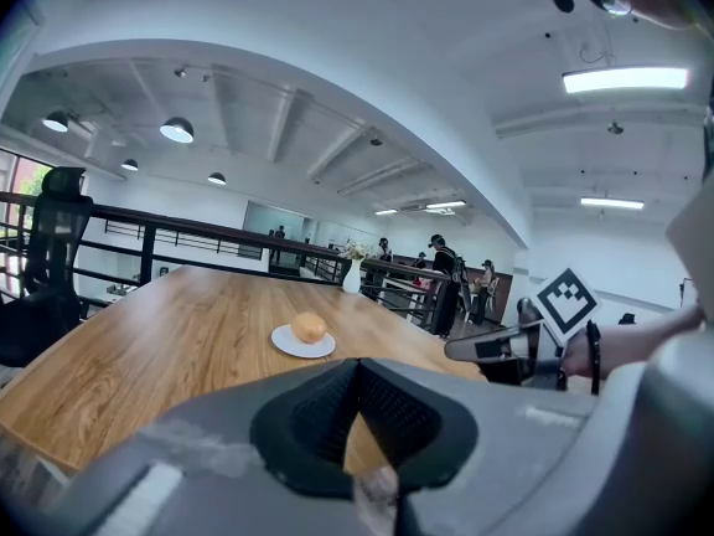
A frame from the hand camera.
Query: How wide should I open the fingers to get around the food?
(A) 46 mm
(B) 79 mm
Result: B
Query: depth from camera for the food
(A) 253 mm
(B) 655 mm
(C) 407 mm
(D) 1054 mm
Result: C
